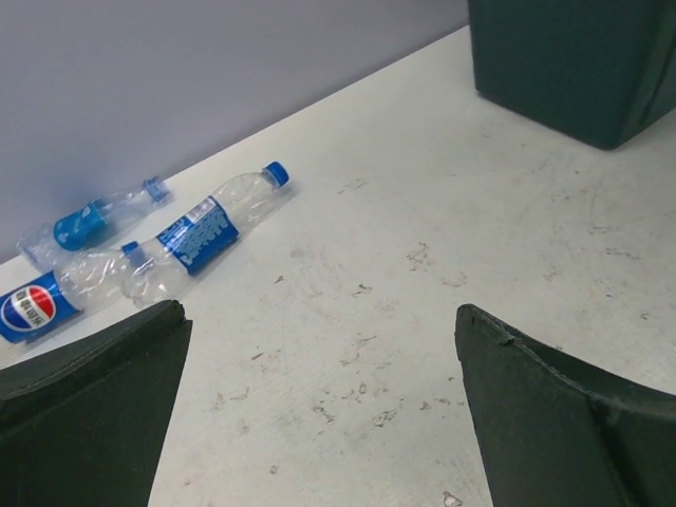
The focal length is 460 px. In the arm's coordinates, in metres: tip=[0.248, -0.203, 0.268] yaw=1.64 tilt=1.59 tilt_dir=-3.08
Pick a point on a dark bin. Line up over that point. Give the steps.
Dark bin: pixel (589, 63)
Where the gripper would land: (400, 501)
Error right in the picture: about 0.229 m
Error up in the picture: about 0.359 m
Picture right, in the arm's axes = (cos(yaw), sin(yaw)) = (cos(1.64), sin(1.64)) = (-0.069, 0.998)
Picture up, in the arm's axes = (-sin(yaw), cos(yaw)) = (-0.998, -0.069)
Move = error right * picture right + error up * picture up = 0.229 * (-0.069, 0.998) + 0.359 * (-0.998, -0.069) = (-0.374, 0.204) m
Target = tip + move = (0.248, -0.203) + (-0.374, 0.204) = (-0.126, 0.001) m
Distance to move = sqrt((-0.374)^2 + 0.204^2) = 0.426 m
Already lined up (within 0.02 m)? 0.426 >= 0.02, so no
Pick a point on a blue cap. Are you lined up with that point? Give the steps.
Blue cap: pixel (276, 169)
Where the gripper would land: (400, 501)
Error right in the picture: about -0.117 m
Error up in the picture: about 0.358 m
Picture right, in the arm's axes = (cos(yaw), sin(yaw)) = (cos(1.64), sin(1.64)) = (-0.069, 0.998)
Picture up, in the arm's axes = (-sin(yaw), cos(yaw)) = (-0.998, -0.069)
Move = error right * picture right + error up * picture up = -0.117 * (-0.069, 0.998) + 0.358 * (-0.998, -0.069) = (-0.349, -0.141) m
Target = tip + move = (0.248, -0.203) + (-0.349, -0.141) = (-0.101, -0.344) m
Distance to move = sqrt((-0.349)^2 + (-0.141)^2) = 0.376 m
Lined up (within 0.02 m)? 0.376 >= 0.02, so no
